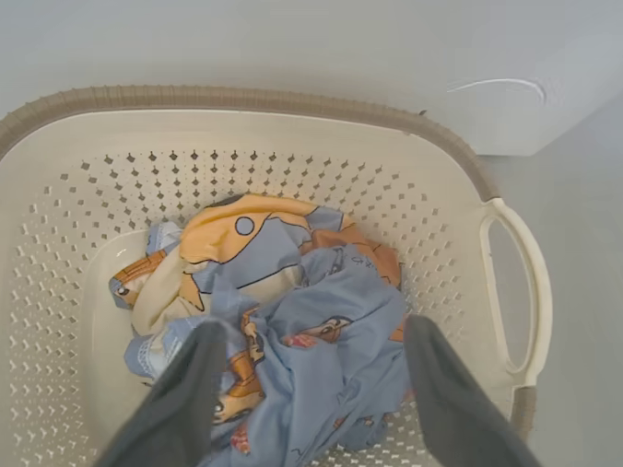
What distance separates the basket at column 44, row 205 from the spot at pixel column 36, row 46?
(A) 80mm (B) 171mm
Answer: A
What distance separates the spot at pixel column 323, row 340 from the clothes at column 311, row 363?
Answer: 18mm
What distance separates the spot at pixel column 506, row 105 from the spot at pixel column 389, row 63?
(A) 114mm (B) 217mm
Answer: A
